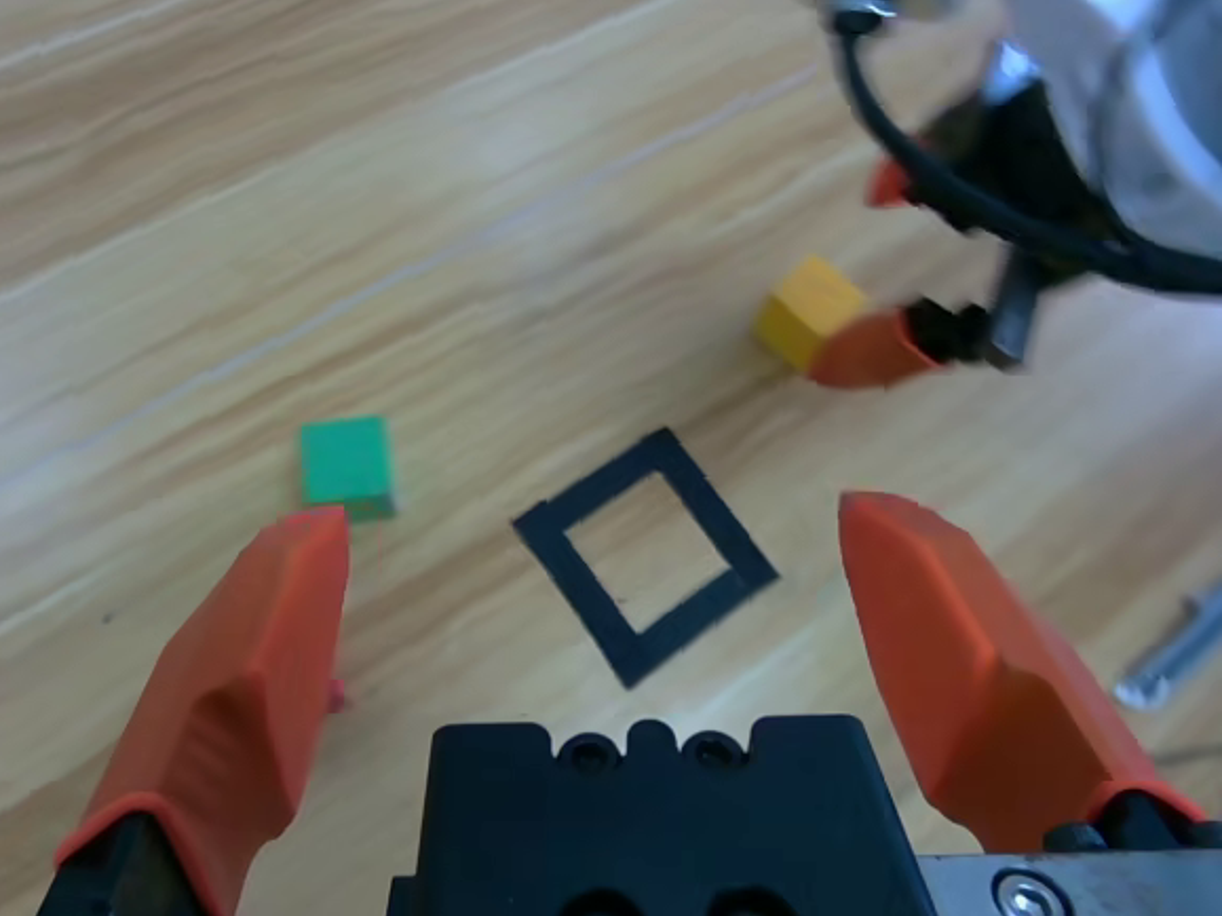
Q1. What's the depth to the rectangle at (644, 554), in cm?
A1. 42.9 centimeters

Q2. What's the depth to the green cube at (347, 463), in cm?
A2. 38.7 centimeters

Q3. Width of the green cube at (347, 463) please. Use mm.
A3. 42 millimeters

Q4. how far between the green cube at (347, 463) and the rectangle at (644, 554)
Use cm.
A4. 15.6 centimeters

